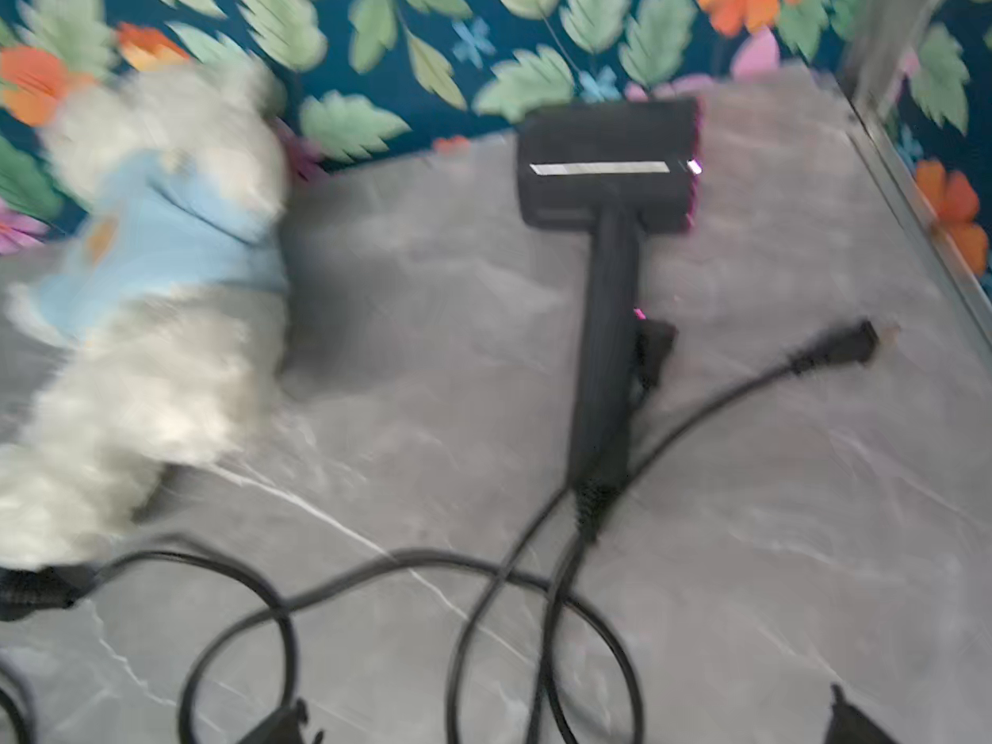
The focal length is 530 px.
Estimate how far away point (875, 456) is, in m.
0.29
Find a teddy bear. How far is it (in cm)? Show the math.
Location: (162, 301)
Edge pixels: (78, 562), (209, 66)
Span in the image = √((209 - 78)² + (562 - 66)²) = 513 px
Physical span ≈ 28.5 cm
Depth = focal length · physical span / span in the image = 530 · 28.5 / 513 = 29.4 cm
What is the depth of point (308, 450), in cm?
32.8
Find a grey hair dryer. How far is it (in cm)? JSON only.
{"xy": [607, 162], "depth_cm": 31.3}
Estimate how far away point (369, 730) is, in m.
0.26
